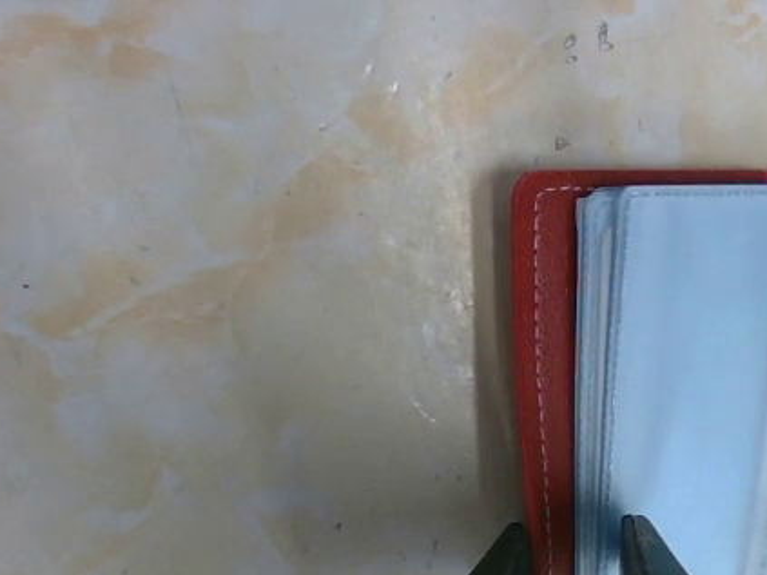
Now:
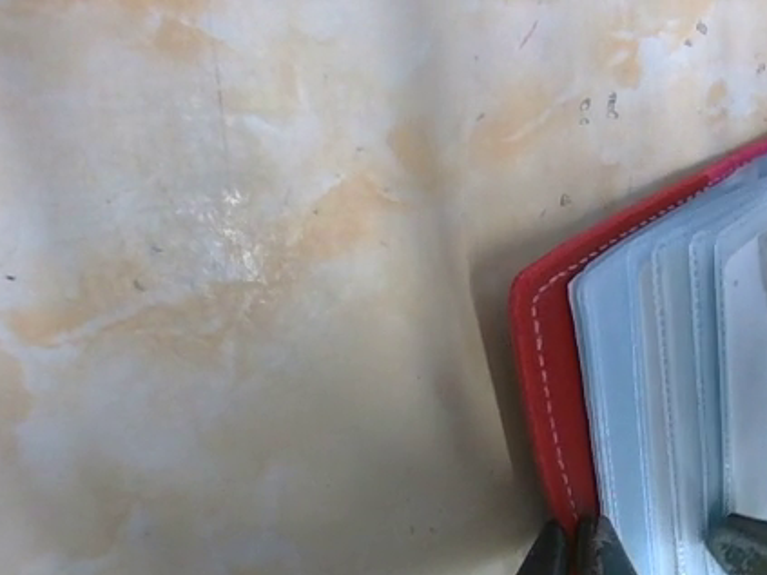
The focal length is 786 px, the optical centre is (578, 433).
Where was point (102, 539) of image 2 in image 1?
[141, 495]
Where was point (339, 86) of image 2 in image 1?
[291, 73]
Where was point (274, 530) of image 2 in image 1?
[296, 483]
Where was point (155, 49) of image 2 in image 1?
[111, 73]
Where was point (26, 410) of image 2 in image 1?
[58, 393]
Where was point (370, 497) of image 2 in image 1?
[388, 450]
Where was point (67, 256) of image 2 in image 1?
[69, 263]
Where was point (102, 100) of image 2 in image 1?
[73, 126]
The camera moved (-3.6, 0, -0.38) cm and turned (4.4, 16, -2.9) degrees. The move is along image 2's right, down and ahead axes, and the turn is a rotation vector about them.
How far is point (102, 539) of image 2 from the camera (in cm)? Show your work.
Same point in image 1: (141, 495)
Lens distortion: small
Corrected for the turn = (141, 495) rotated by (-4.4, -16, 2.9) degrees = (-222, 545)
Parallax in x = -222 − 102 = -324 px
Pixels from centre = -222 − 578 = -800 px
Depth = (focal length × move right − pixels from centre × move ahead) / parallax = (786 × (-3.6) − (-800) × (-0.38)) / (-324) = (-2829.6 − 304) / (-324) = -3133.6 / (-324) = 9.7 cm
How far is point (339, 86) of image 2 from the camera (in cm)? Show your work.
Same point in image 1: (291, 73)
Lens distortion: small
Corrected for the turn = (291, 73) rotated by (-4.4, -16, 2.9) degrees = (43, 74)
Parallax in x = 43 − 339 = -296 px
Pixels from centre = 43 − 578 = -535 px
Depth = (focal length × move right − pixels from centre × move ahead) / parallax = (786 × (-3.6) − (-535) × (-0.38)) / (-296) = (-2829.6 − 203.3) / (-296) = -3032.9 / (-296) = 10.2 cm
